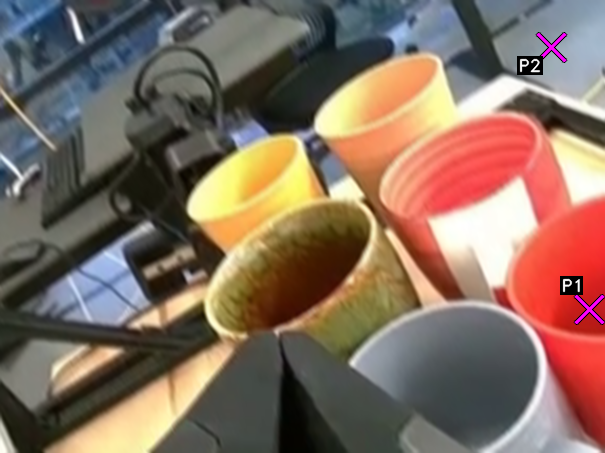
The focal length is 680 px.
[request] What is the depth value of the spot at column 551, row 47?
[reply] 285.5 centimetres.
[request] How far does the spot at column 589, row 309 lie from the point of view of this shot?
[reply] 32.0 centimetres.
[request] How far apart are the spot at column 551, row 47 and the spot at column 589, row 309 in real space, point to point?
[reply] 277.7 centimetres.
